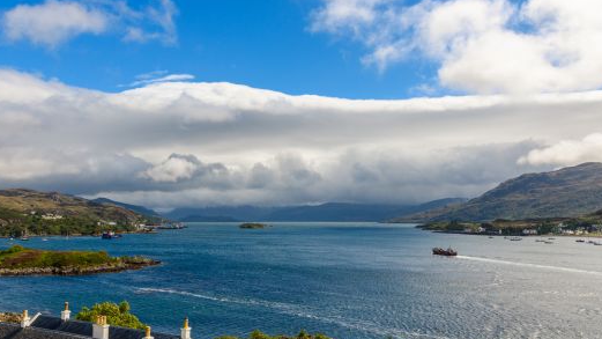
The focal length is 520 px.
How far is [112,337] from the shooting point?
149 ft

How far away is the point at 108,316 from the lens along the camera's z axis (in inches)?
2492

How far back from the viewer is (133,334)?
4470 cm

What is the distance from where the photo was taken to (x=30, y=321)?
4903cm

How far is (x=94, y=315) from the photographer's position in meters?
61.1

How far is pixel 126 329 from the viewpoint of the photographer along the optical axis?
45.7 metres

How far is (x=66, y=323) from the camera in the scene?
158 ft

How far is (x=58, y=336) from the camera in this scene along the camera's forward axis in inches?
1751

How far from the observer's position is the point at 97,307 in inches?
2535

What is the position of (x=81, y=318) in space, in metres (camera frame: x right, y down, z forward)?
(-27.33, 18.51, 64.33)
